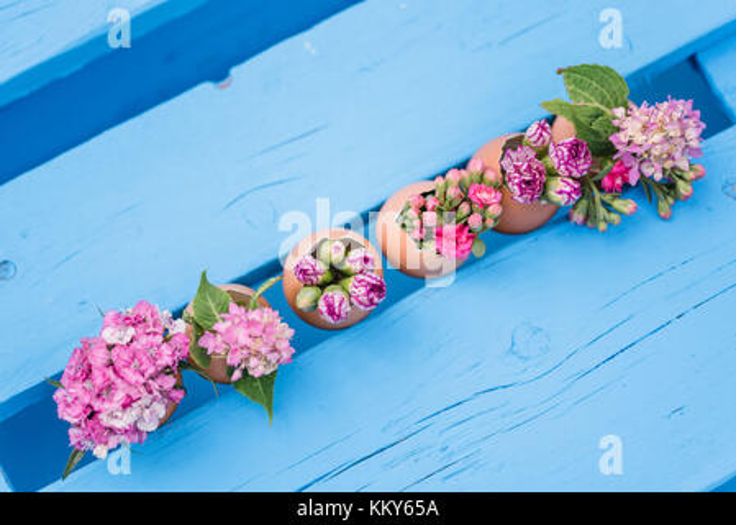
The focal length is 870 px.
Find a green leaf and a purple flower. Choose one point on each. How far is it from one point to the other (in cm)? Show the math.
Green leaf: at (587, 123), depth ≈ 38.4 cm
Purple flower: at (658, 138), depth ≈ 36.2 cm
Difference in the image plane ≈ 2.6 cm
Depth difference = 38.4 − 36.2 = 2.2 cm
Straight-line distance = √(difference in the image plane² + depth difference²) = √(2.6² + 2.2²) = 3.4 cm
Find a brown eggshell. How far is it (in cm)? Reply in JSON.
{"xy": [299, 286], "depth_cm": 38.2}
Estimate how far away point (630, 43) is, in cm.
42.7
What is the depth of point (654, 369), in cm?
40.6
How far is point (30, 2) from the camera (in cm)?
42.5
